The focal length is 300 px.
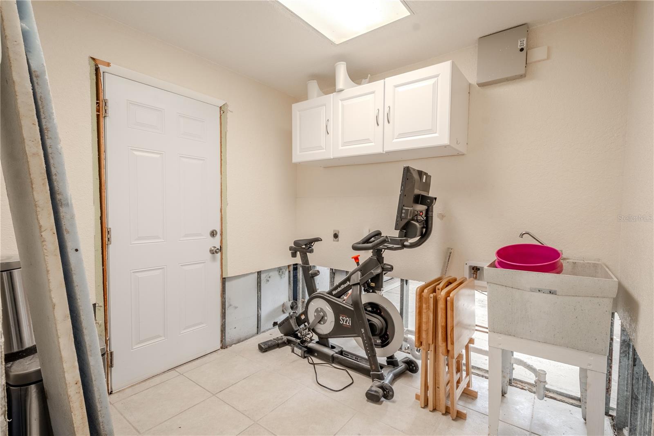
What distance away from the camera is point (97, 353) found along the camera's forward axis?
0.80 m

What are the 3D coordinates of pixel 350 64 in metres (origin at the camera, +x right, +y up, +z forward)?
(0.21, 1.38, 2.69)

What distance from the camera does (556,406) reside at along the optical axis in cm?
204

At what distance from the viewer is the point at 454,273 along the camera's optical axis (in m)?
2.45

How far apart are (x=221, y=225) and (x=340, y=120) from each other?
4.78 ft

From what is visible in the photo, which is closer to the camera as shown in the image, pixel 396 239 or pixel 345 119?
pixel 396 239

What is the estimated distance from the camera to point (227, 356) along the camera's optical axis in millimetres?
2744

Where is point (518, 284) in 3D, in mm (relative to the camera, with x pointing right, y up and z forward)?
(1033, -355, 1613)

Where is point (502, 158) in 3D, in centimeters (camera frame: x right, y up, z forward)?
(131, 44, 223)

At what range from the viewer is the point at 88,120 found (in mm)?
2006

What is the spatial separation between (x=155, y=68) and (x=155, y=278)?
1.64 m

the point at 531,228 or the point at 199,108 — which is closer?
the point at 531,228

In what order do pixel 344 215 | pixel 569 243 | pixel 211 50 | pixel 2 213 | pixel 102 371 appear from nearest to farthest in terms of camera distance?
pixel 102 371
pixel 2 213
pixel 569 243
pixel 211 50
pixel 344 215

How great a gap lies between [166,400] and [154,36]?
2684mm

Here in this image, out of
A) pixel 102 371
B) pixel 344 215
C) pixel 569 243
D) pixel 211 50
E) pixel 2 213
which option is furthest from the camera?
pixel 344 215

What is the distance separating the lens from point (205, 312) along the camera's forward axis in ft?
9.03

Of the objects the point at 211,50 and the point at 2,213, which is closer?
the point at 2,213

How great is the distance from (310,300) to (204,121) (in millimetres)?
1849

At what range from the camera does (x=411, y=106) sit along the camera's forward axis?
87.0 inches

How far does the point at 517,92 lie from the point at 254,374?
295 cm

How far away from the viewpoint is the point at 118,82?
2158 mm

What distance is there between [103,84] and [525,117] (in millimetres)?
2977

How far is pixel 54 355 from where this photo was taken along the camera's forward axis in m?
0.75
